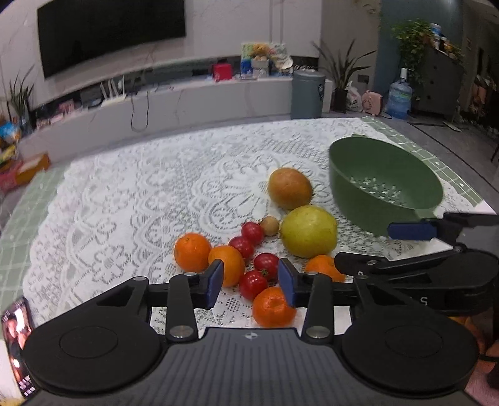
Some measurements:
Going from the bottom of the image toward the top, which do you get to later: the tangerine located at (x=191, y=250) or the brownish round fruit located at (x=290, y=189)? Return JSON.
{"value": "the brownish round fruit"}

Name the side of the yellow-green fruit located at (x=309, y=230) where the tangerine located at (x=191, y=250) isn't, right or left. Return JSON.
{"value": "right"}

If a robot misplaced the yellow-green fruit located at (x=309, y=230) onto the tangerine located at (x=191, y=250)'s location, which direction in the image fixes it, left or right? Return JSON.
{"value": "right"}

